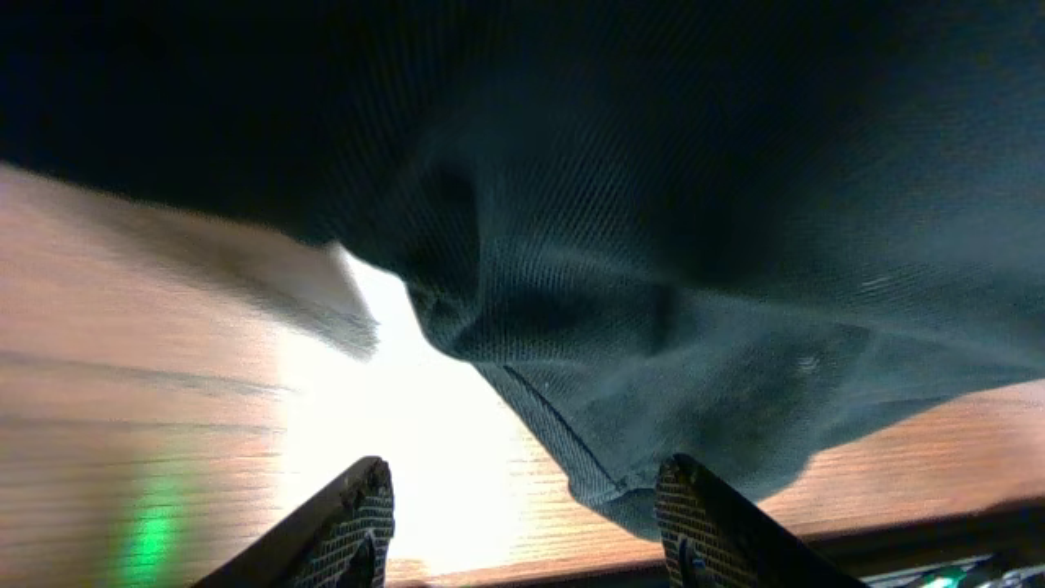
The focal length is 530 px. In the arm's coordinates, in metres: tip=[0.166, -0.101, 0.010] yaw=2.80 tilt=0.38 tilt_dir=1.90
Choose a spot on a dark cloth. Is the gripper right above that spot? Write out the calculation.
Dark cloth: at (694, 198)
Where the gripper would land: (498, 391)
Error right in the picture: about 0.034 m
Error up in the picture: about 0.043 m
Picture right, in the arm's axes = (cos(yaw), sin(yaw)) = (cos(2.80), sin(2.80)) = (-0.942, 0.335)
Picture up, in the arm's axes = (-sin(yaw), cos(yaw)) = (-0.335, -0.942)
Move = error right * picture right + error up * picture up = 0.034 * (-0.942, 0.335) + 0.043 * (-0.335, -0.942) = (-0.046, -0.029) m
Goal = tip + move = (0.166, -0.101) + (-0.046, -0.029) = (0.120, -0.130) m
Distance to move = sqrt((-0.046)^2 + (-0.029)^2) = 0.054 m
Lined up (within 0.02 m)? 0.054 >= 0.02, so no
